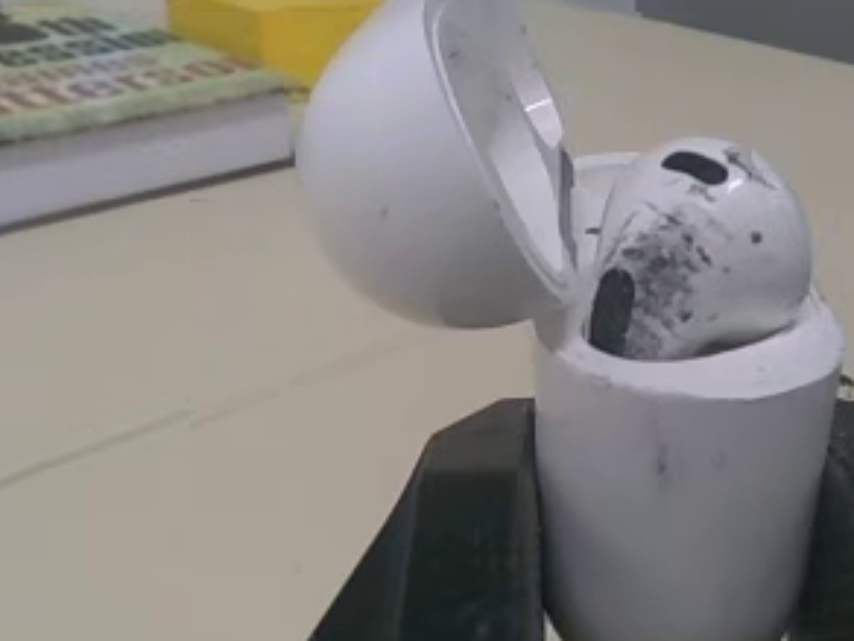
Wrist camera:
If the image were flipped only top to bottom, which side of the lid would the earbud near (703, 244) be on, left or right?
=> right
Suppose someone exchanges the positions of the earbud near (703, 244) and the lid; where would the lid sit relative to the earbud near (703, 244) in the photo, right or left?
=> right
